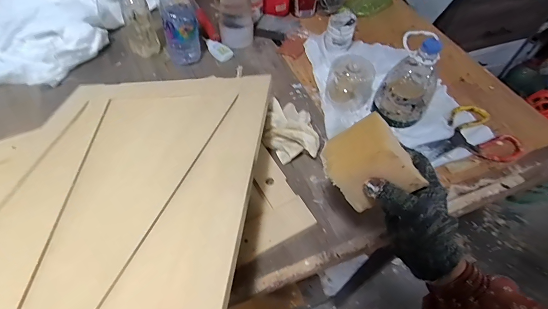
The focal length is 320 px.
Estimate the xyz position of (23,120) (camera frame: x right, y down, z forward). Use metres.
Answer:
(-0.479, -0.064, 0.604)

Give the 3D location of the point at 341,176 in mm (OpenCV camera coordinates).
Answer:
(71, 23, 329)

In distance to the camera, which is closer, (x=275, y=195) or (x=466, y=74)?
(x=275, y=195)

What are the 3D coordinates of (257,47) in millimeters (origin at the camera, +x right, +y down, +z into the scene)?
(-39, -258, 764)

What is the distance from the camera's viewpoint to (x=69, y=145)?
497mm

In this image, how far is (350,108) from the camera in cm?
65.4

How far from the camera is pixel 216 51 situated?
723 mm

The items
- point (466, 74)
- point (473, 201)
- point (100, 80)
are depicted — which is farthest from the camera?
point (466, 74)

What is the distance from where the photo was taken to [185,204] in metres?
0.380

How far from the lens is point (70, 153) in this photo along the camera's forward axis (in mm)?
479

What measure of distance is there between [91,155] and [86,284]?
20.3 cm

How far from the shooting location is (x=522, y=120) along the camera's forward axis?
0.687 metres

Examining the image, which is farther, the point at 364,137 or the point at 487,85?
the point at 487,85

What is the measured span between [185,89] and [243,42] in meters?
0.256

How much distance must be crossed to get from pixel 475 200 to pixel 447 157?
3.46 inches

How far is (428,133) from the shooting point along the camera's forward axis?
0.620 m

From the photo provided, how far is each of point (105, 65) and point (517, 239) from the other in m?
1.656

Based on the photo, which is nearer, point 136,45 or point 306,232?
point 306,232

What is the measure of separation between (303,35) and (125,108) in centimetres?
44.5

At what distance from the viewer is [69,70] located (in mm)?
650

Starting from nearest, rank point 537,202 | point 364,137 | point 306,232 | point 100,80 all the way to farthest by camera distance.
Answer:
point 364,137 < point 306,232 < point 100,80 < point 537,202

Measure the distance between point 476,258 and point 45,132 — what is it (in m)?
1.550

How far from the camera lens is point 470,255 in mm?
1334
